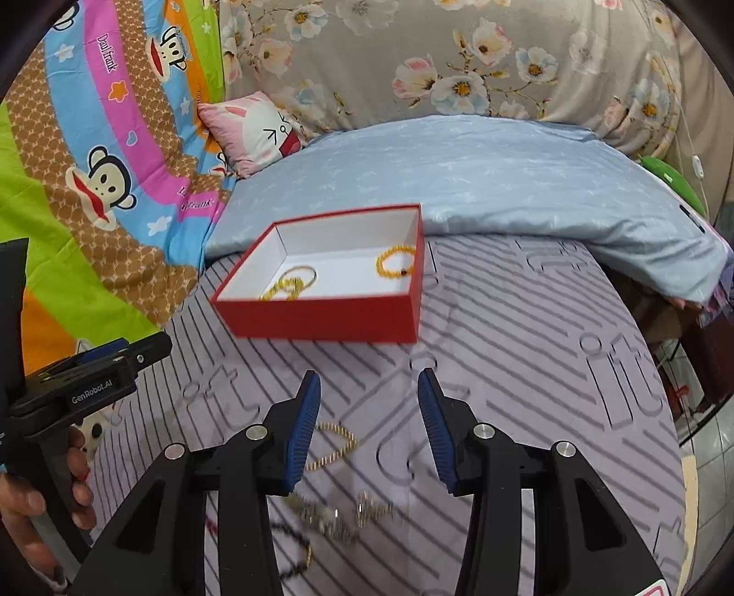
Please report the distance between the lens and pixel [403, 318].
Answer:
The camera is separated from pixel [403, 318] by 9.9 inches.
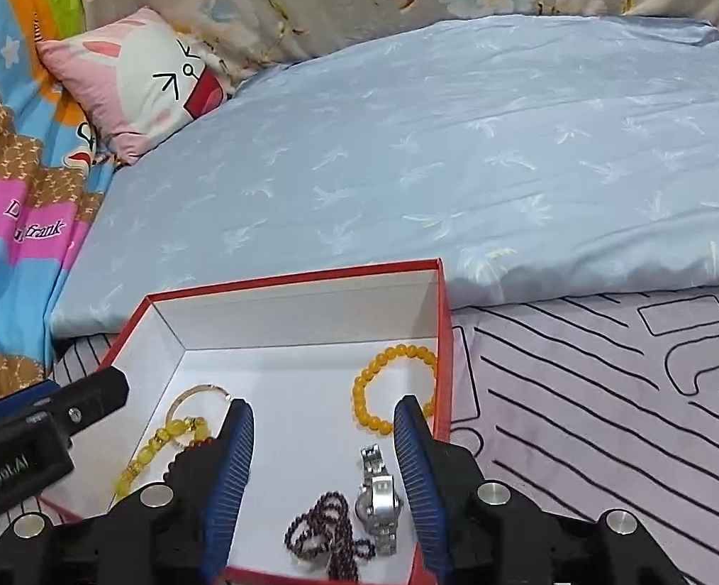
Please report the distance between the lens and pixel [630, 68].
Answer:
The camera is separated from pixel [630, 68] by 21.6 inches.
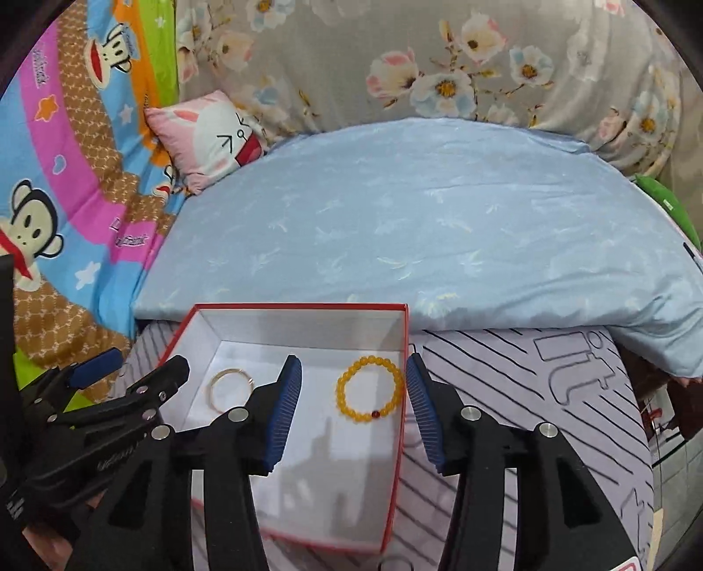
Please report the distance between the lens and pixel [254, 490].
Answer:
The camera is separated from pixel [254, 490] by 6.9 inches.
